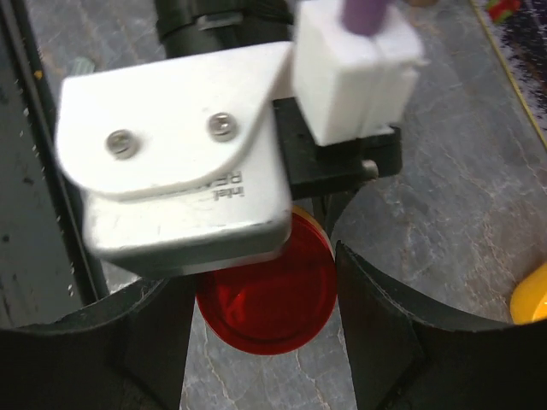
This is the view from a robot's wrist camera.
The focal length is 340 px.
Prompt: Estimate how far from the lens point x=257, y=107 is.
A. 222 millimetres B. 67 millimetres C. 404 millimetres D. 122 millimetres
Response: B

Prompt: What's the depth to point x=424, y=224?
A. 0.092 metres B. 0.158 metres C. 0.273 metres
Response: C

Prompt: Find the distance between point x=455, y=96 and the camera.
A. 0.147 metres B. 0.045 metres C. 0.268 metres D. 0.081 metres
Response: C

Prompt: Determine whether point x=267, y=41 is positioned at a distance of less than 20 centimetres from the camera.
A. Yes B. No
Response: A

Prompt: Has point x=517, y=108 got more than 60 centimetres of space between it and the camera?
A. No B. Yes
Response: A

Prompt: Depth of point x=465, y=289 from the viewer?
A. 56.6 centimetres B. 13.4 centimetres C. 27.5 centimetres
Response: C

